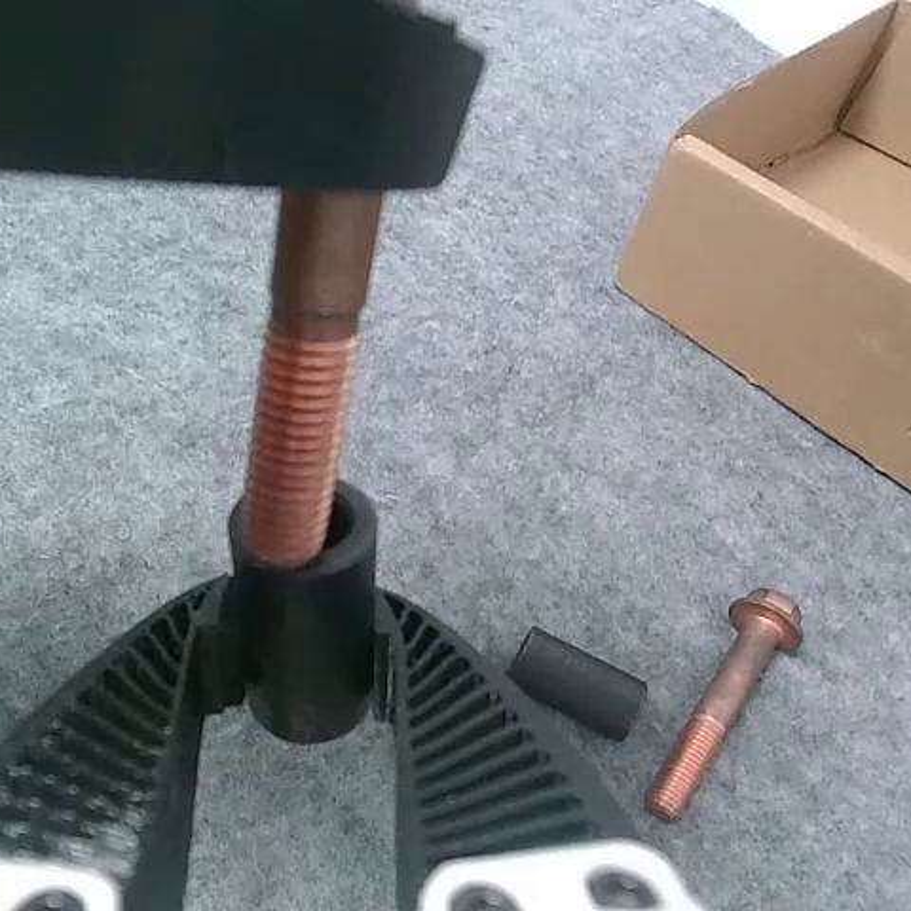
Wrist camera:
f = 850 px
Report the depth value at the loose copper bolt. Tell me briefly. Answer: Around 23.6 cm.
Does the loose black sleeve stretch wider than 4 cm? Answer yes or no. Answer: No
depth from camera for the loose black sleeve
Tell me briefly. Answer: 22.9 cm.
